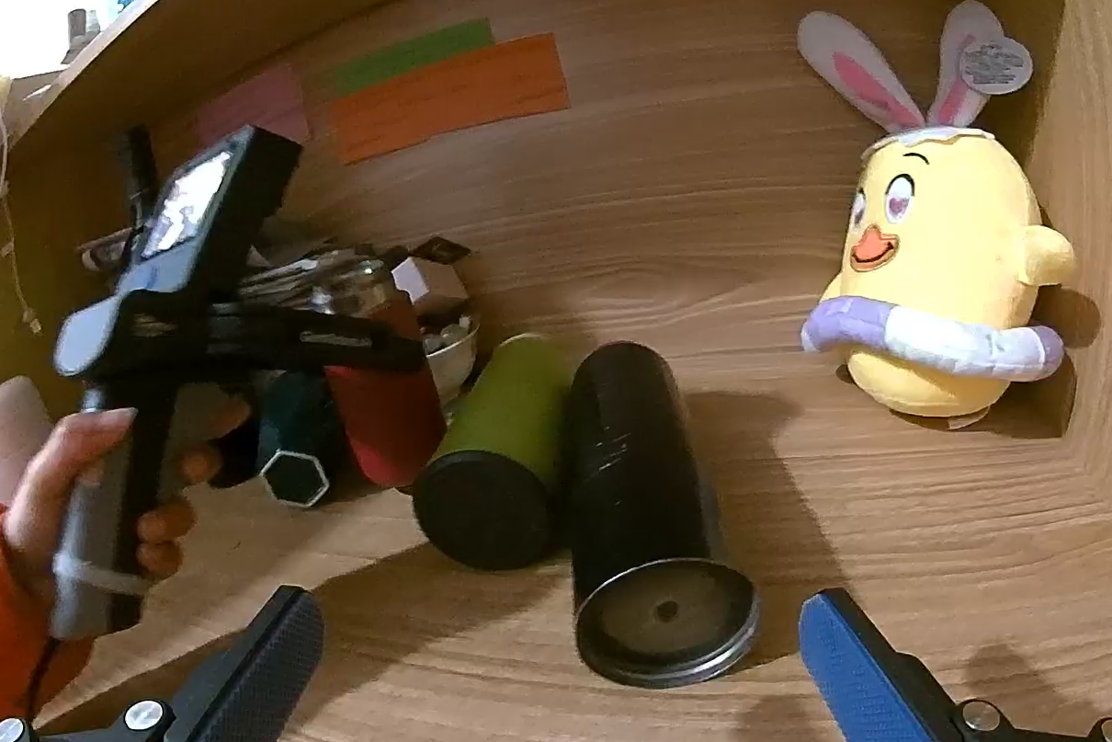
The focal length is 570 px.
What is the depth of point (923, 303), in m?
0.24
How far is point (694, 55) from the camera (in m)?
0.34
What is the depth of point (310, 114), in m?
0.43
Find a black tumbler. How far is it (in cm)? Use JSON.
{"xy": [663, 615], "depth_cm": 18.2}
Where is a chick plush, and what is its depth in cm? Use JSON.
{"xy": [949, 255], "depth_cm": 22.8}
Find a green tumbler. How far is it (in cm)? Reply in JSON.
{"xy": [485, 499], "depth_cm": 24.7}
